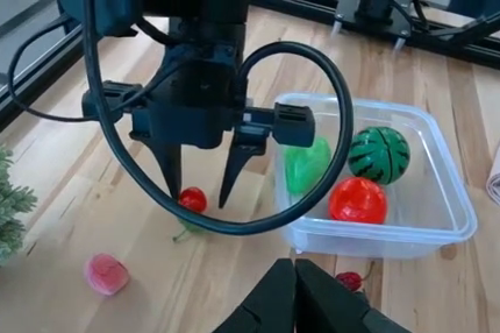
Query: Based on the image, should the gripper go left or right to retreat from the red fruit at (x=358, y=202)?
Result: left
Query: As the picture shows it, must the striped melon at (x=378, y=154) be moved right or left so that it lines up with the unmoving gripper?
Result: left
